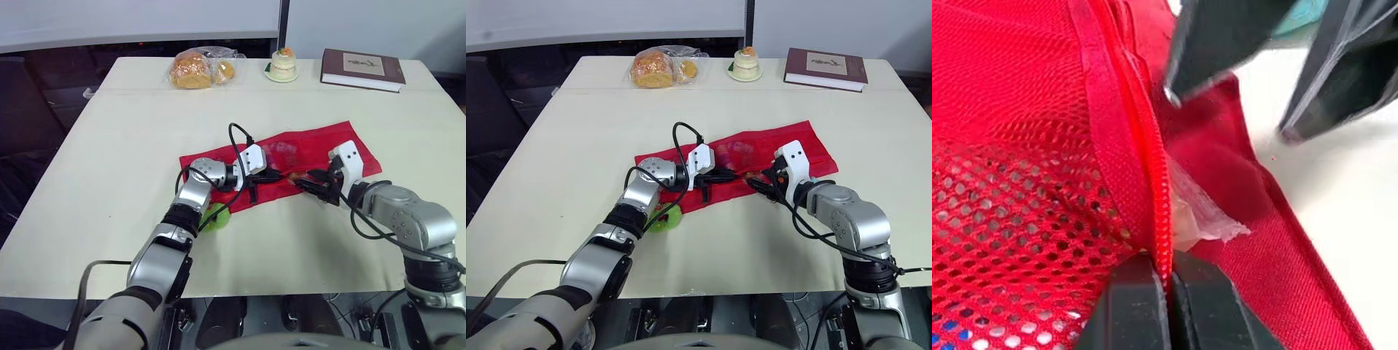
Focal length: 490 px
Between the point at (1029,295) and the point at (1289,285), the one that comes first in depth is the point at (1029,295).
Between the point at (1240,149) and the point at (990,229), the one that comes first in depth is the point at (990,229).
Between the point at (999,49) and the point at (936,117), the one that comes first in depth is the point at (936,117).
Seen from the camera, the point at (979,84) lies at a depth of 16 cm.
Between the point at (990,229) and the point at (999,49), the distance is 8 cm.
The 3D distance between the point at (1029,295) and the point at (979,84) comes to 9 cm.
